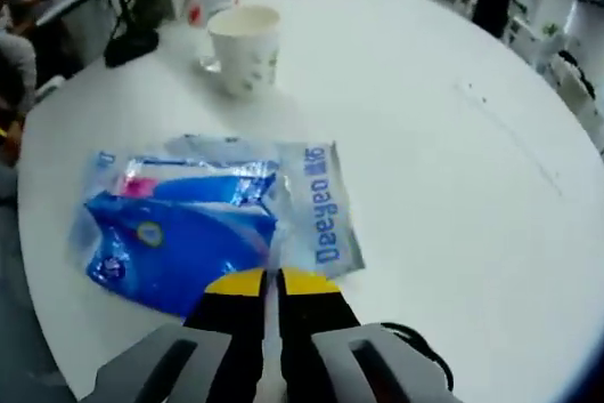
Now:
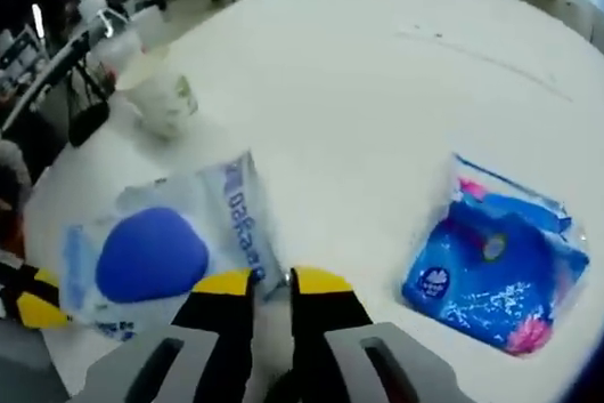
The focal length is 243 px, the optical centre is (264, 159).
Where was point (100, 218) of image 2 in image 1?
[141, 155]
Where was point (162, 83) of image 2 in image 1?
[262, 46]
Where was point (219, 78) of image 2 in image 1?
[291, 56]
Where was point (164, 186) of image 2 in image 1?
[235, 147]
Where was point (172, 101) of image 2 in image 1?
[261, 65]
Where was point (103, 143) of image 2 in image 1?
[146, 74]
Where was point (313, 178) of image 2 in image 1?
[373, 186]
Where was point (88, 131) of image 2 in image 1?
[127, 57]
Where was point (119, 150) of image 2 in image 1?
[167, 88]
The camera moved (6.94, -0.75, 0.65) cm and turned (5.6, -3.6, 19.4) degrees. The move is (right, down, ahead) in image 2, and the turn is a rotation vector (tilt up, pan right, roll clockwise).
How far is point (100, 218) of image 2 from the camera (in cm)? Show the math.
In image 1: (141, 155)
Lens distortion: too large to triangulate
Estimated depth ≈ 18.5 cm
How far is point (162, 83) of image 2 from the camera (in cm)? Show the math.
In image 1: (262, 46)
Lens distortion: too large to triangulate
Estimated depth ≈ 18.8 cm
